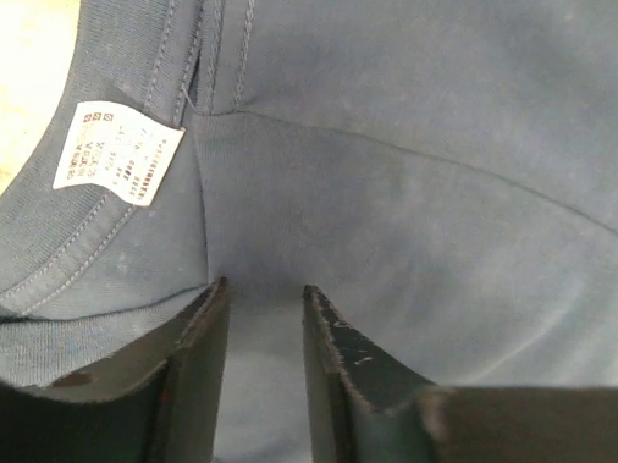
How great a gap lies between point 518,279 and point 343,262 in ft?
0.212

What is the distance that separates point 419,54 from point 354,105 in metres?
0.022

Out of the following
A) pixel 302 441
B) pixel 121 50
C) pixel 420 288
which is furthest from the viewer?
pixel 302 441

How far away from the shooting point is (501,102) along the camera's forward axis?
0.143 m

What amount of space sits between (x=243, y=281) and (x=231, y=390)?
0.049 metres

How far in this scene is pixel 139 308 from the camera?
0.159 m

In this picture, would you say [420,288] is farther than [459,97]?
Yes

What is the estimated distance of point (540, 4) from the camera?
5.24 inches

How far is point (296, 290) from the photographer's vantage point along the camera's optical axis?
0.164 metres

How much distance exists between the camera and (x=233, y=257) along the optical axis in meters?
0.155

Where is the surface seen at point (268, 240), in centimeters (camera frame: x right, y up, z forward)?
(-1.3, -0.3, 15.4)

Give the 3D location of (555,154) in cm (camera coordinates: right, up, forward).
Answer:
(7.7, 2.4, 15.3)

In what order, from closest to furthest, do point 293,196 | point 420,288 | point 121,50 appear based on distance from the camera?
point 121,50
point 293,196
point 420,288

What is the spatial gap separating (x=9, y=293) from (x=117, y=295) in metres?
0.035

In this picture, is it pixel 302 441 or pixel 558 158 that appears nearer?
pixel 558 158

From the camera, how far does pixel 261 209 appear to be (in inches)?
5.85

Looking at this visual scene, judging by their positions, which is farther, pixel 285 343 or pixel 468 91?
pixel 285 343

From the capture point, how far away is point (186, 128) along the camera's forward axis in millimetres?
135

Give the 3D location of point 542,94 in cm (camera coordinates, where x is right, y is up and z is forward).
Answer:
(6.9, 4.0, 14.4)

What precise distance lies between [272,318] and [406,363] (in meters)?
0.057

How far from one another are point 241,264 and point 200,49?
0.067 meters

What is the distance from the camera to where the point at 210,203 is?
145 mm

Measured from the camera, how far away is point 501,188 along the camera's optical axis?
0.157 meters
